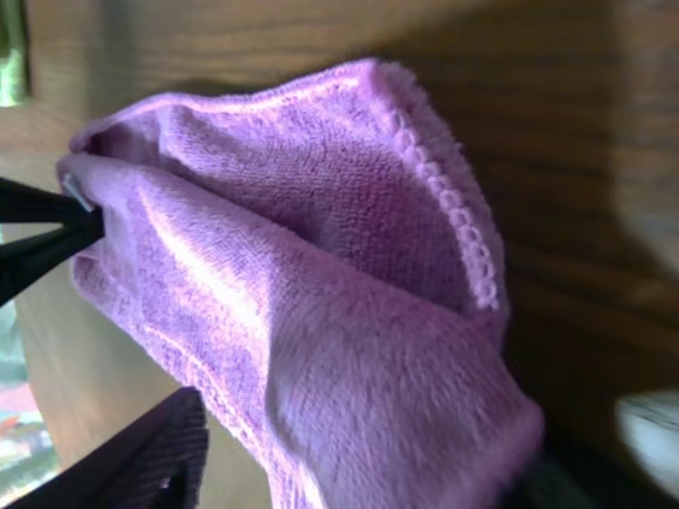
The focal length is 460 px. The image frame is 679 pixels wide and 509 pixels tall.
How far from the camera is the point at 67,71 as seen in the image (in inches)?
11.50

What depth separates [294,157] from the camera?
4.67 inches

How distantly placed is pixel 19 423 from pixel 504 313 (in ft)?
4.742

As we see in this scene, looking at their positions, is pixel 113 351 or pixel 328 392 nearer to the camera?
pixel 328 392

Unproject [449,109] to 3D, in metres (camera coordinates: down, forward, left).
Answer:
(-0.029, 0.091, -0.022)

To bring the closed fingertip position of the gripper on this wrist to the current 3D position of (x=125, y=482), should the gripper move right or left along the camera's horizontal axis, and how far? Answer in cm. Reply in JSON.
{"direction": "left", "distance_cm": 2.9}

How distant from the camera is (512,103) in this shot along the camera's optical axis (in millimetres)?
82

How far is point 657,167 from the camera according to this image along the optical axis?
2.64 inches

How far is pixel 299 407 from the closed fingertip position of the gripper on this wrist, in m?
0.024

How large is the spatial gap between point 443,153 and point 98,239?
0.747 ft

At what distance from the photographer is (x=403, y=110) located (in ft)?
0.300

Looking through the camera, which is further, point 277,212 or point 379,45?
point 277,212

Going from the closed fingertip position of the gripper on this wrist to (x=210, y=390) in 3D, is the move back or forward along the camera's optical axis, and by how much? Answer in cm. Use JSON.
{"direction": "forward", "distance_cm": 6.6}

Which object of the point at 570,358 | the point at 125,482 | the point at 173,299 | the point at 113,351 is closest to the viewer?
the point at 125,482

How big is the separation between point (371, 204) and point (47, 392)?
75.1 cm

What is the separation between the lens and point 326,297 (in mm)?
83

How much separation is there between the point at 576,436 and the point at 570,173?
48 mm

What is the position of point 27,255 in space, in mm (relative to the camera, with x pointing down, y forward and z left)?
(0, 246, 169)

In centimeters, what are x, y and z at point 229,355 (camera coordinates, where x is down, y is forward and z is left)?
(3.2, 14.5, 3.5)

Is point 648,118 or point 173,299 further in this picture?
point 173,299

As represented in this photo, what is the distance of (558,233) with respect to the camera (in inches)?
3.14

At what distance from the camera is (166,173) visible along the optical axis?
0.163 m

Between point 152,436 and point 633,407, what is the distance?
0.255 feet

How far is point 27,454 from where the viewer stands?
1214mm

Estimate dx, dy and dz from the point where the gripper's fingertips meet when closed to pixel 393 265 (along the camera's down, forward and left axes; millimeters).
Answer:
(-32, 4, -12)

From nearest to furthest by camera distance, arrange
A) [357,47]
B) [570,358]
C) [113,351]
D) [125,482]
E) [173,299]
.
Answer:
[125,482] → [570,358] → [357,47] → [173,299] → [113,351]
